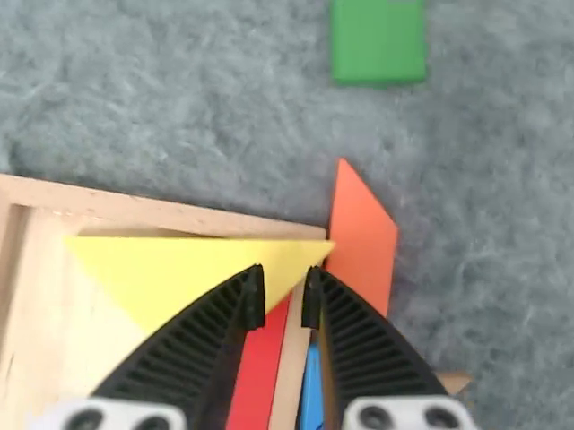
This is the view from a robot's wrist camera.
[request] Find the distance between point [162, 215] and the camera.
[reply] 14.8 cm
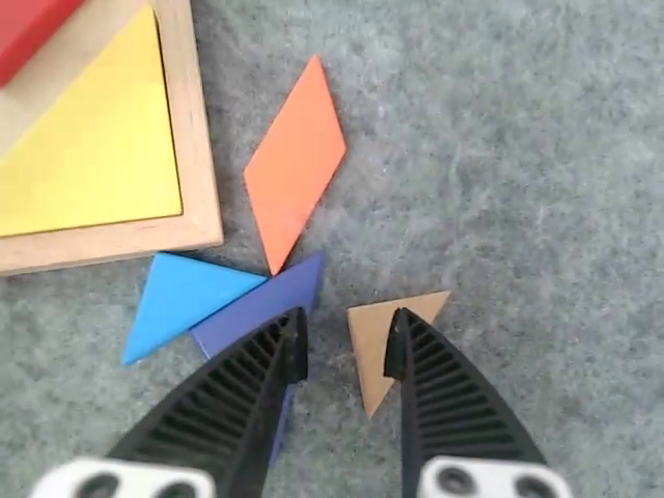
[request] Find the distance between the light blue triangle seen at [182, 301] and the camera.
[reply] 14.3 cm
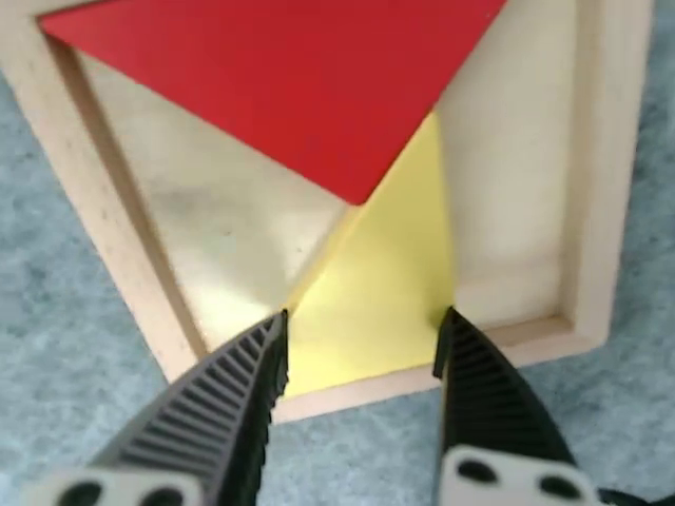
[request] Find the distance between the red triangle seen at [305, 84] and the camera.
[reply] 9.5 cm
